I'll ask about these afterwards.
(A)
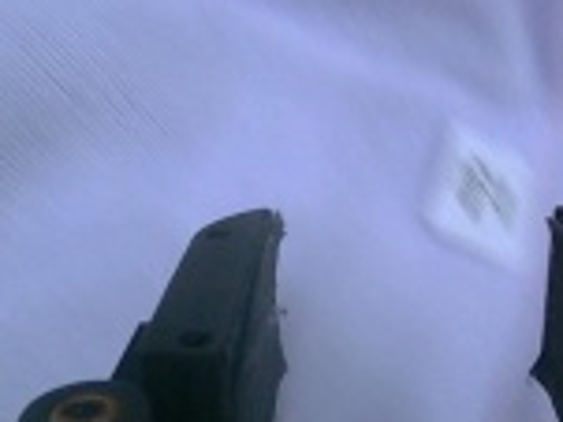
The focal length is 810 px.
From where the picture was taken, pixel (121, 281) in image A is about sixteen centimetres away.
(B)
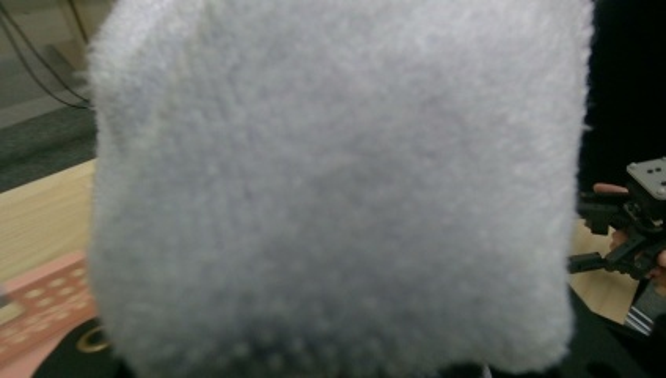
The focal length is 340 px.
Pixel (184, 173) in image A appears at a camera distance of eighteen centimetres.
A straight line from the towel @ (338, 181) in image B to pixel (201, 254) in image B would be two centimetres long.
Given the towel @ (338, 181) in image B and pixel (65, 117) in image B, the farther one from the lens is pixel (65, 117) in image B.
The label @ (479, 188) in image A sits twenty centimetres from the camera.
